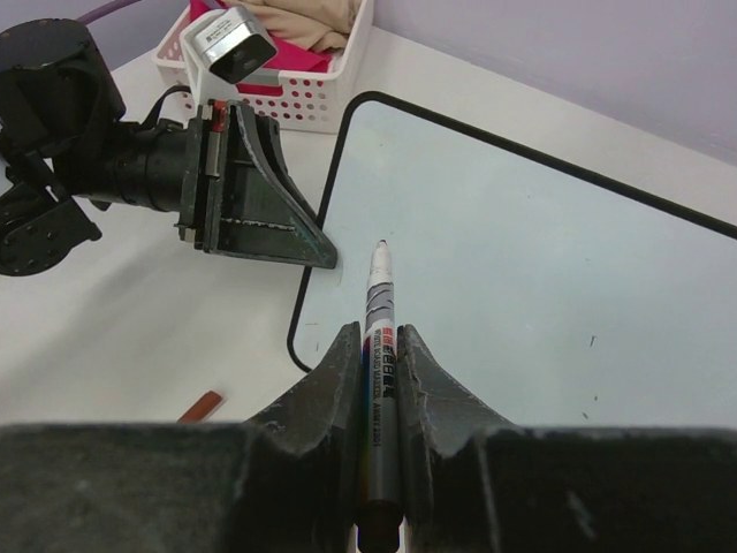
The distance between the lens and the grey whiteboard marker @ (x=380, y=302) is 165mm.
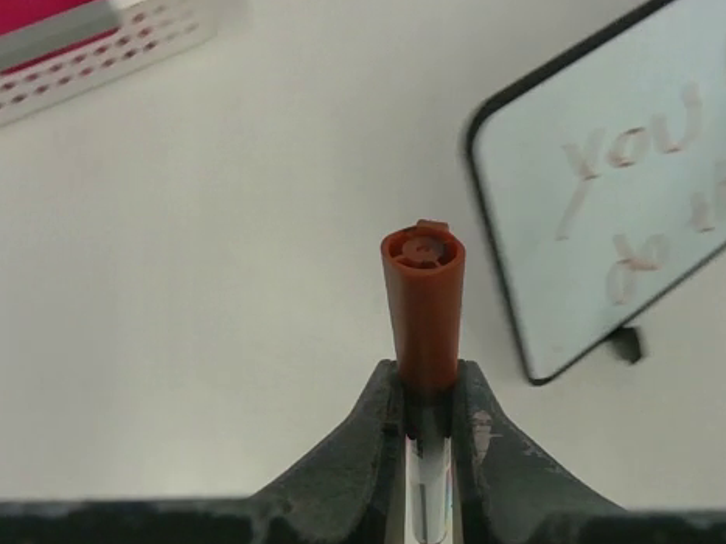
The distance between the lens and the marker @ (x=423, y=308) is 111mm.
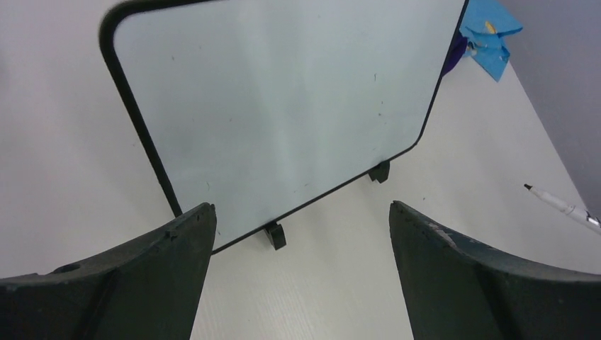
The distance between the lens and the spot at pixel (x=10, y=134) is 264mm.
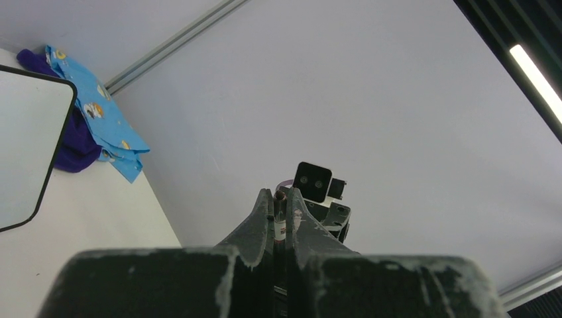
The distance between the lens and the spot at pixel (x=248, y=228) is 92mm.
